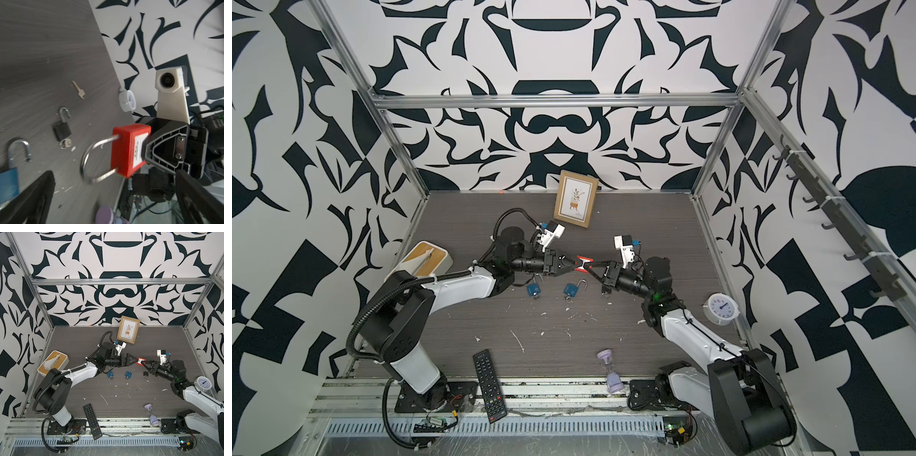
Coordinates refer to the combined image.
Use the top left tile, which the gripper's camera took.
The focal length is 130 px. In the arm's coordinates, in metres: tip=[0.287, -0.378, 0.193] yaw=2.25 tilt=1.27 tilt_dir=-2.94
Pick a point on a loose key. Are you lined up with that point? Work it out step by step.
Loose key: at (79, 89)
Going straight down, the gripper lands at: (12, 184)
Error right in the picture: about 0.086 m
Error up in the picture: about 0.208 m
Picture right, in the arm's axes = (cos(yaw), sin(yaw)) = (cos(2.25), sin(2.25)) = (-0.628, 0.778)
Picture up, in the arm's axes = (-sin(yaw), cos(yaw)) = (-0.778, -0.628)
Move = error right * picture right + error up * picture up = 0.086 * (-0.628, 0.778) + 0.208 * (-0.778, -0.628) = (-0.216, -0.064) m
Target = tip + move = (0.287, -0.378) + (-0.216, -0.064) = (0.071, -0.442) m
Distance to move = sqrt((-0.216)^2 + (-0.064)^2) = 0.225 m
Lined up (within 0.02 m)? 0.225 >= 0.02, so no
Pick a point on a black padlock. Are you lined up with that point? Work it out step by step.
Black padlock: at (62, 131)
Going straight down, the gripper lands at: (12, 184)
Error right in the picture: about 0.059 m
Error up in the picture: about 0.087 m
Picture right, in the arm's axes = (cos(yaw), sin(yaw)) = (cos(2.25), sin(2.25)) = (-0.628, 0.778)
Picture up, in the arm's axes = (-sin(yaw), cos(yaw)) = (-0.778, -0.628)
Move = error right * picture right + error up * picture up = 0.059 * (-0.628, 0.778) + 0.087 * (-0.778, -0.628) = (-0.105, -0.009) m
Target = tip + move = (0.287, -0.378) + (-0.105, -0.009) = (0.182, -0.387) m
Distance to move = sqrt((-0.105)^2 + (-0.009)^2) = 0.105 m
Lined up (within 0.02 m)? 0.105 >= 0.02, so no
